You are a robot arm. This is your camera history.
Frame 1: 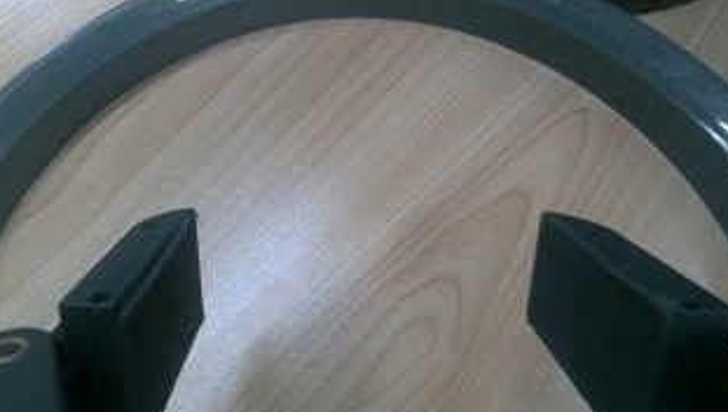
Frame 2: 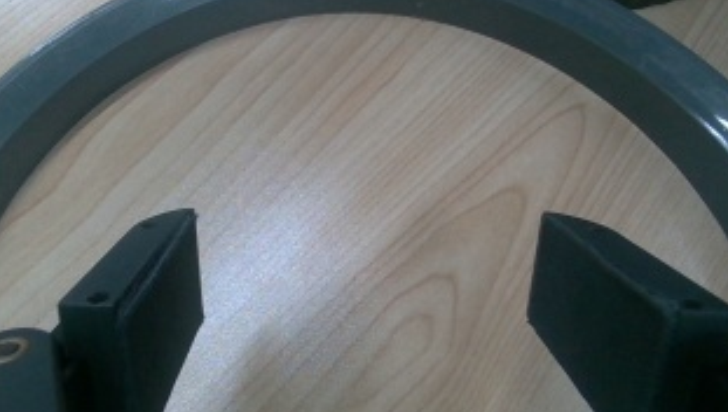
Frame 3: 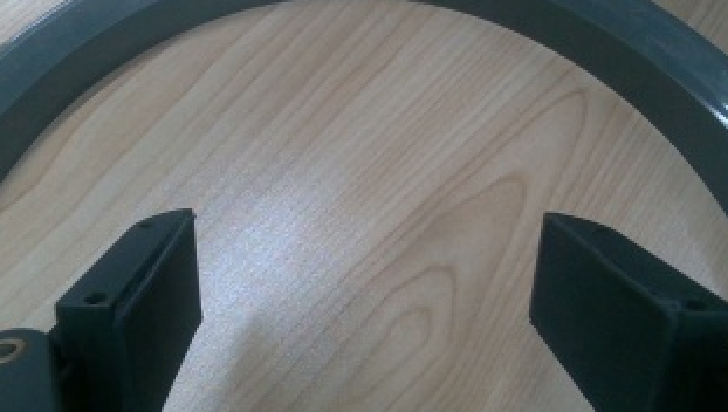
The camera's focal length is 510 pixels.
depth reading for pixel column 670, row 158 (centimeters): 16.4
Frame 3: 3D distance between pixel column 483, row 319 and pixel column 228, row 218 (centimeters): 7.7
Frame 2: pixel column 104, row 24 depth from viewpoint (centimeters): 15.7
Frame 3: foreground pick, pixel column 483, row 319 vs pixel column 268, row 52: pixel column 483, row 319
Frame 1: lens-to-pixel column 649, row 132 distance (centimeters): 17.4
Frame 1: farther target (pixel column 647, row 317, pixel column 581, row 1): pixel column 581, row 1
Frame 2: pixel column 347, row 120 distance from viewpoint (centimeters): 16.8
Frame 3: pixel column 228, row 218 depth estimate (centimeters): 14.5
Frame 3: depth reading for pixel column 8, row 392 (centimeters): 5.7
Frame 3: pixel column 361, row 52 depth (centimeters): 17.2
